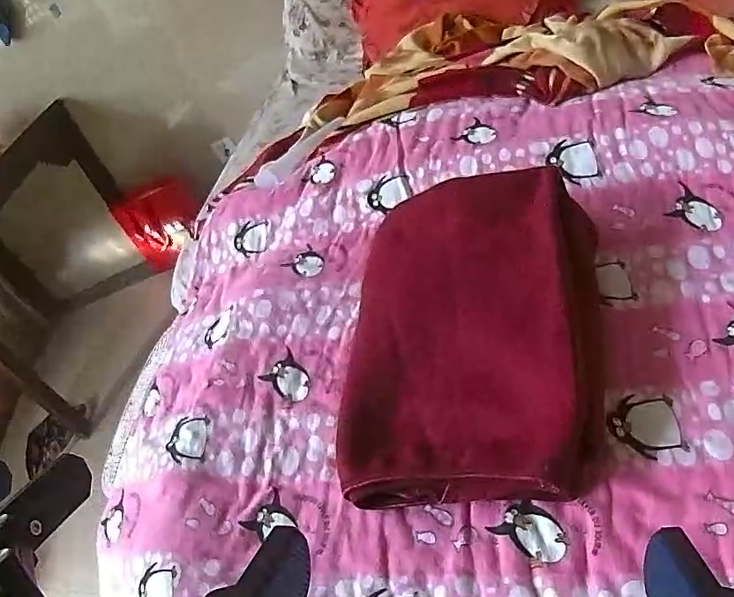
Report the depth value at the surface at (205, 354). 0.541 m
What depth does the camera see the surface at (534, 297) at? 0.363 m
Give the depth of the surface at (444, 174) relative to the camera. 0.546 m
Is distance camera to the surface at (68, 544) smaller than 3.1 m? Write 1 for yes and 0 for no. 1
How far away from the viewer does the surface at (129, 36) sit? 1.437 m
